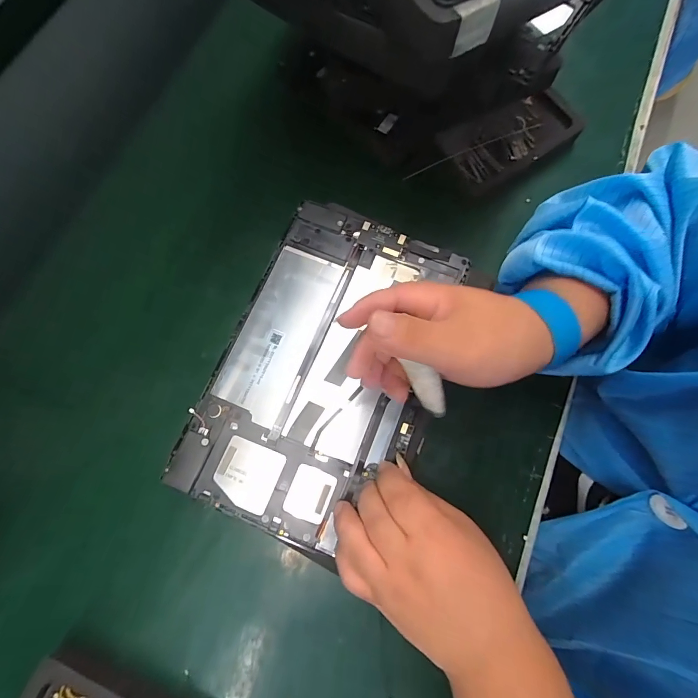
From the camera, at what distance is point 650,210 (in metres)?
0.227

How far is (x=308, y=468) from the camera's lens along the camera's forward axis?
0.848ft

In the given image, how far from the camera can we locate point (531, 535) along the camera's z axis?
0.295m

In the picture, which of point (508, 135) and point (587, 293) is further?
point (508, 135)

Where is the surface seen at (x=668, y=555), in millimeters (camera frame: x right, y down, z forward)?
(189, 122, 220)

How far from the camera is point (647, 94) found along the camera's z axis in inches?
16.42

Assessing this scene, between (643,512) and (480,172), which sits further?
(480,172)

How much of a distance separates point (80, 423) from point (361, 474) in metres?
0.285

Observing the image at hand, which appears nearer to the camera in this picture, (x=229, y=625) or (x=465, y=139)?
(x=229, y=625)

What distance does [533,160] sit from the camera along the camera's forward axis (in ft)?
1.194

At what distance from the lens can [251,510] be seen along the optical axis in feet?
0.818

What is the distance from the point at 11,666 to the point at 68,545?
0.080 metres

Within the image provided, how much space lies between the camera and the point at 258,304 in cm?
28.7

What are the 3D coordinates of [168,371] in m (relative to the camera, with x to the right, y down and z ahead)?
(-0.195, 0.024, 0.400)

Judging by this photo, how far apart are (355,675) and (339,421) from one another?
0.186 metres

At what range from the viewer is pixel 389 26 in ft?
0.668

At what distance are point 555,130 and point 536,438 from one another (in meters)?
0.313

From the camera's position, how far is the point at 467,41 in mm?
194

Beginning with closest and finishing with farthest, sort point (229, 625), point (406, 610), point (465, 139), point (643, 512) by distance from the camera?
point (406, 610) < point (643, 512) < point (229, 625) < point (465, 139)

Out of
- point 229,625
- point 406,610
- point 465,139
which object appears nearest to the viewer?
point 406,610

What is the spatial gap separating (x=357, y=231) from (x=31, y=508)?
363 mm

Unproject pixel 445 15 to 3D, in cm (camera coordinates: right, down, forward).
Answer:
(4.7, -16.2, 18.0)

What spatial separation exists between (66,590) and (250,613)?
145mm
